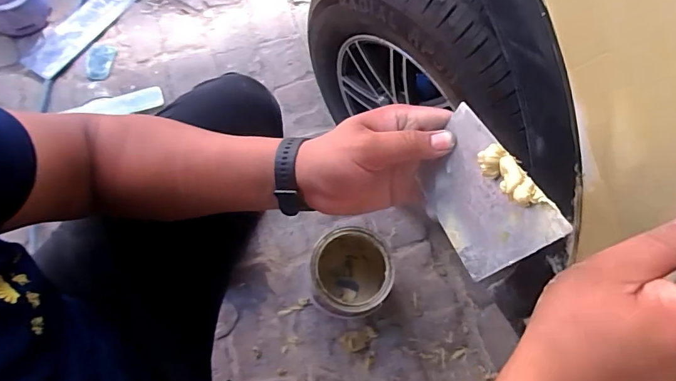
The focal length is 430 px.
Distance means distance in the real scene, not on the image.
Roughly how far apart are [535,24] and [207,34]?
0.98m

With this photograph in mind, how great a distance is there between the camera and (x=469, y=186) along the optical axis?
1.020 feet

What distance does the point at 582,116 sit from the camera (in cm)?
35.5

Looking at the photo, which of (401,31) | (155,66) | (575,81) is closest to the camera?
(575,81)

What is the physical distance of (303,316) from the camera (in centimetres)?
91.2

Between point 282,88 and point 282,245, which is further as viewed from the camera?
point 282,88

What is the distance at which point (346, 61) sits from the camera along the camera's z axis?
2.613ft

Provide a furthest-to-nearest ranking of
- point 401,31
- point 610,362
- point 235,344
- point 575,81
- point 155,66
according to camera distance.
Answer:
point 155,66, point 235,344, point 401,31, point 575,81, point 610,362

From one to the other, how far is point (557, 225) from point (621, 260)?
4.0 centimetres

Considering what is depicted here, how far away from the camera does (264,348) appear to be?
2.910ft

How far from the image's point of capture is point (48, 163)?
0.39 m

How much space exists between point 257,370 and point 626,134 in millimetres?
774

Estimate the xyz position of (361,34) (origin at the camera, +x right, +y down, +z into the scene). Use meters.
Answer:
(0.037, -0.250, 0.698)

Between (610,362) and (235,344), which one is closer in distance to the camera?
(610,362)

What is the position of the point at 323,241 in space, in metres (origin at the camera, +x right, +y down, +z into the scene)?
(-0.028, 0.099, 0.828)

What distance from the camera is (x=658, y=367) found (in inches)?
8.81

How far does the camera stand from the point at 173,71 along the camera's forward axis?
109.8 cm

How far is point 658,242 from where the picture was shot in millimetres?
240

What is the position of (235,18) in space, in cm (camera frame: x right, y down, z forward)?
(-27.9, -46.8, 117.7)

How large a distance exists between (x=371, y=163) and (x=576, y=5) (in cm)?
19.0

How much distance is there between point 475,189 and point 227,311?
2.365 feet

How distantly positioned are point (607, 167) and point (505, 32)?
143 mm

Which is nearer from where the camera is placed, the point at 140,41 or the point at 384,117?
the point at 384,117
